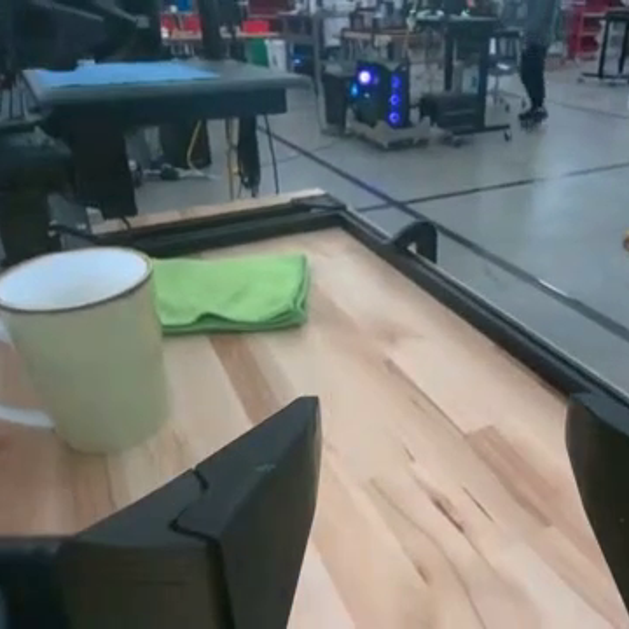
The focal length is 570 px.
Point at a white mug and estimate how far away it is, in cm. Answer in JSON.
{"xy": [91, 395], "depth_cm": 36.1}
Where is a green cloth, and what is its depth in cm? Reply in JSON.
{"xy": [235, 294], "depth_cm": 57.1}
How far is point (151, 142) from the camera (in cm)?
368.2
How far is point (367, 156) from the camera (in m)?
4.495
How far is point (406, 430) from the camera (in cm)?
41.1
